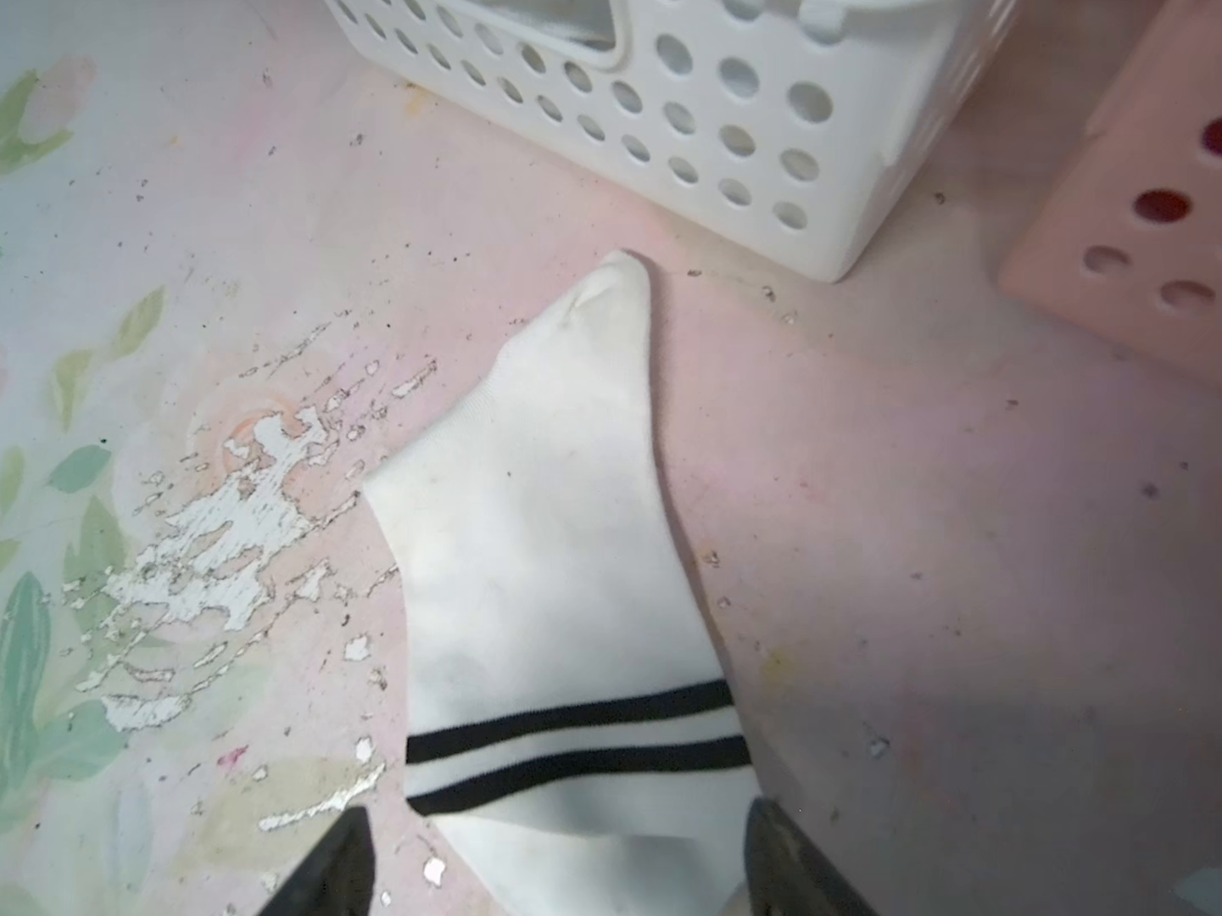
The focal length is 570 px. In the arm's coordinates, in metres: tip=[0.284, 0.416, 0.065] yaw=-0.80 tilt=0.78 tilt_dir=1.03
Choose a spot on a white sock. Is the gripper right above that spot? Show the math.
White sock: pixel (578, 762)
Spot straight below the gripper: (593, 779)
Offset right in the picture ≈ -0.004 m
Offset up in the picture ≈ 0.003 m
Picture right, in the arm's axes = (cos(yaw), sin(yaw)) = (cos(-0.80), sin(-0.80)) = (0.697, -0.717)
Picture up, in the arm's axes = (-sin(yaw), cos(yaw)) = (0.717, 0.697)
Move = offset right · picture right + offset up · picture up = -0.004 · (0.697, -0.717) + 0.003 · (0.717, 0.697) = (-0.001, 0.005) m
Goal = tip + move = (0.284, 0.416) + (-0.001, 0.005) = (0.283, 0.421) m
Distance to move = √((-0.001)² + 0.005²) = 0.005 m
Lined up (within 0.02 m)? 0.005 < 0.02, so yes
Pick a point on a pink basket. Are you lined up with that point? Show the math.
Pink basket: pixel (1184, 246)
Spot straight below the gripper: (593, 779)
Offset right in the picture ≈ 0.115 m
Offset up in the picture ≈ 0.091 m
Picture right, in the arm's axes = (cos(yaw), sin(yaw)) = (cos(-0.80), sin(-0.80)) = (0.697, -0.717)
Picture up, in the arm's axes = (-sin(yaw), cos(yaw)) = (0.717, 0.697)
Move = offset right · picture right + offset up · picture up = 0.115 · (0.697, -0.717) + 0.091 · (0.717, 0.697) = (0.145, -0.019) m
Goal = tip + move = (0.284, 0.416) + (0.145, -0.019) = (0.429, 0.397) m
Distance to move = √(0.145² + (-0.019)²) = 0.146 m
Lined up (within 0.02 m)? 0.146 ≥ 0.02, so no
